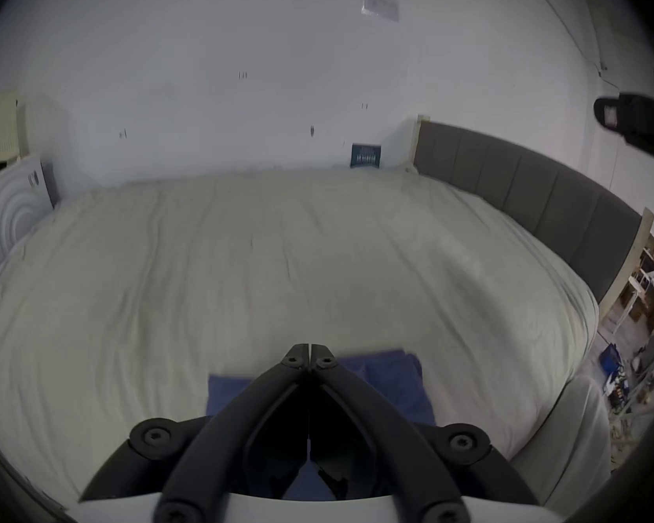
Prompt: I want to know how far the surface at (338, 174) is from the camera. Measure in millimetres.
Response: roughly 929 millimetres

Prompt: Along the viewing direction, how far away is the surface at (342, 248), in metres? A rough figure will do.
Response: roughly 0.45 metres

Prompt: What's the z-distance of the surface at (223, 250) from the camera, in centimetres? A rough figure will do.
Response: roughly 40 centimetres

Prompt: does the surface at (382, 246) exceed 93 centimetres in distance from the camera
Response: no

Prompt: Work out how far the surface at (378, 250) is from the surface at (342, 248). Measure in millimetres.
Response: roughly 77 millimetres

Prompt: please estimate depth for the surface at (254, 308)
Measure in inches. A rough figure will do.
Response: roughly 12 inches

